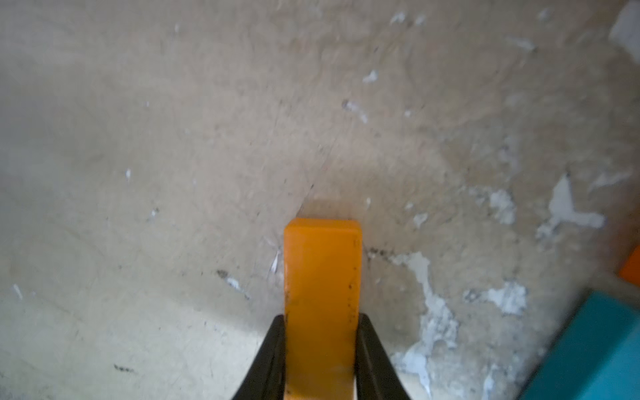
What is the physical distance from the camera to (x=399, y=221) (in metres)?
0.089

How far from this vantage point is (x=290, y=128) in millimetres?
91

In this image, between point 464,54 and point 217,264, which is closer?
point 464,54

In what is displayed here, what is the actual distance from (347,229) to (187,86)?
0.086 m

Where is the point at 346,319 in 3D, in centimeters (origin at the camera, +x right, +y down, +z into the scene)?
(1.0, 4.1, 8.3)

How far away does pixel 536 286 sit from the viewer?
8.6cm

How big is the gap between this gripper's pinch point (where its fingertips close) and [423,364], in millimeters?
48

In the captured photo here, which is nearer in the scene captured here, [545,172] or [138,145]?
[545,172]

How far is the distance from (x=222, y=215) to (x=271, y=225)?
23mm

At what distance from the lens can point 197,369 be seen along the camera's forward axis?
116mm

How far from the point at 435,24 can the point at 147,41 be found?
0.114 metres

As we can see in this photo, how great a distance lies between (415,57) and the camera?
0.264 ft

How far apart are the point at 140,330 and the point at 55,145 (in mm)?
96

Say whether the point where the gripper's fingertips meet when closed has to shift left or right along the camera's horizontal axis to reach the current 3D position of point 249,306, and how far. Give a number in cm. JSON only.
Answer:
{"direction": "left", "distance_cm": 3.3}

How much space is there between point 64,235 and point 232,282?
3.69 inches

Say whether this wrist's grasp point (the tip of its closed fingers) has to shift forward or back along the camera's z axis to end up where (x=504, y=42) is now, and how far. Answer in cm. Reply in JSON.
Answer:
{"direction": "back", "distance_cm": 1.9}

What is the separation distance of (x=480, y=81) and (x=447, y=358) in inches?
4.04

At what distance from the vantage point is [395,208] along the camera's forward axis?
0.292ft

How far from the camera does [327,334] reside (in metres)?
0.084

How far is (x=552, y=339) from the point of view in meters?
0.088

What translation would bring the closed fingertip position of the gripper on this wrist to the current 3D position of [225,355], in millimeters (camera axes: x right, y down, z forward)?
(-47, 22, 17)

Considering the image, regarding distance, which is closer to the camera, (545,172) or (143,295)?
(545,172)

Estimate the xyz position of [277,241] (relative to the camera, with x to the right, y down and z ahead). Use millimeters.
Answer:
(-18, 17, 99)

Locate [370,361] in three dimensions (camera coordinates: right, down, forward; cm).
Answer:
(1.6, 4.7, 6.9)

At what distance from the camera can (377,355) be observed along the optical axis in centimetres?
7.1
